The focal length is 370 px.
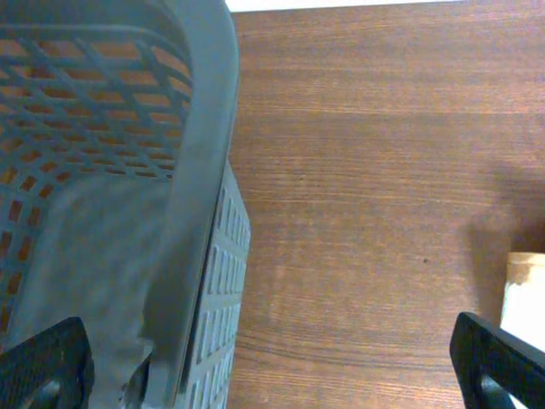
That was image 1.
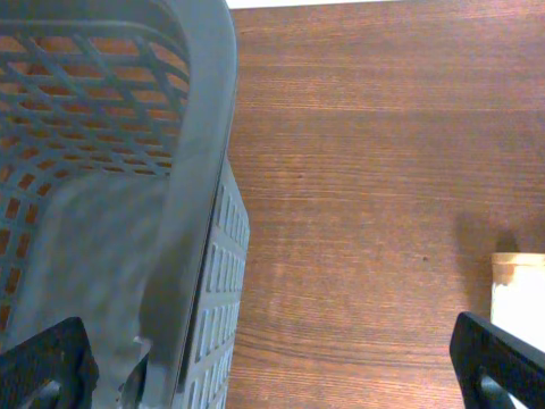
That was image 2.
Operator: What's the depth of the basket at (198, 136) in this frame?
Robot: About 12.4 centimetres.
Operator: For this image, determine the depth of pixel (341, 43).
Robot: About 44.7 centimetres.
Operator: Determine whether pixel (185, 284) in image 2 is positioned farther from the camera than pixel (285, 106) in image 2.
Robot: No.
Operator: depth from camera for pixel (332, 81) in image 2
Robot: About 43.6 centimetres.
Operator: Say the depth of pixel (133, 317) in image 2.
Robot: About 38.4 centimetres.
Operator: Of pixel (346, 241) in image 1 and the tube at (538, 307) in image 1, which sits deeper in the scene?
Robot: Pixel (346, 241) in image 1.
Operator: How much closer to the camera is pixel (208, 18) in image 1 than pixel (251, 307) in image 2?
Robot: 24.8 centimetres.
